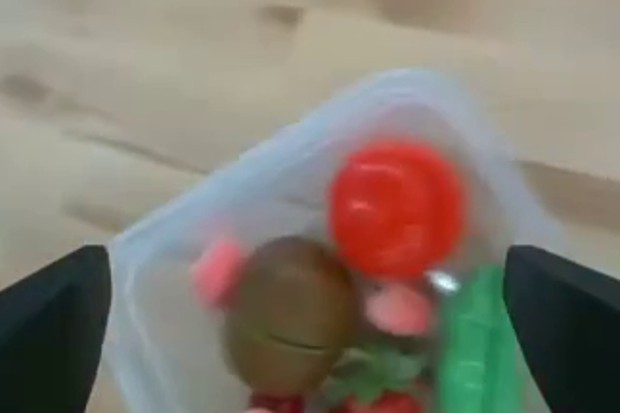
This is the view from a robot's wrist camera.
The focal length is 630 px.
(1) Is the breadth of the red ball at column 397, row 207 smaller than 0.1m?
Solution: Yes
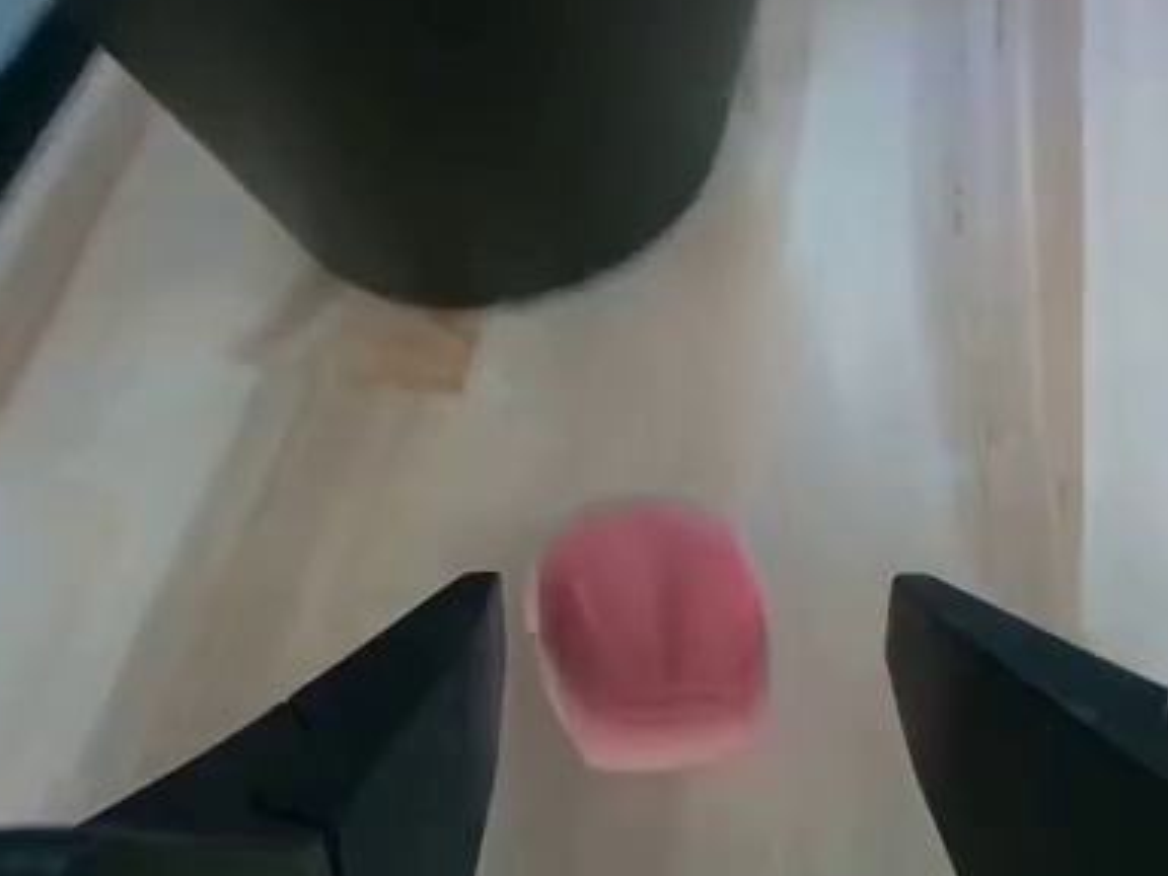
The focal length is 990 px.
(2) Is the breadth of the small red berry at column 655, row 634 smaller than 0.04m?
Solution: Yes
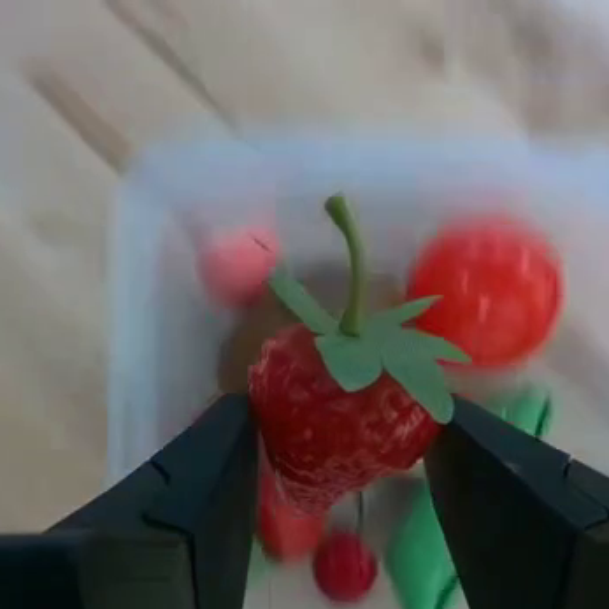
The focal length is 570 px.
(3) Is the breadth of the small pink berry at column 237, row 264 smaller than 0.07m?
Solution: Yes
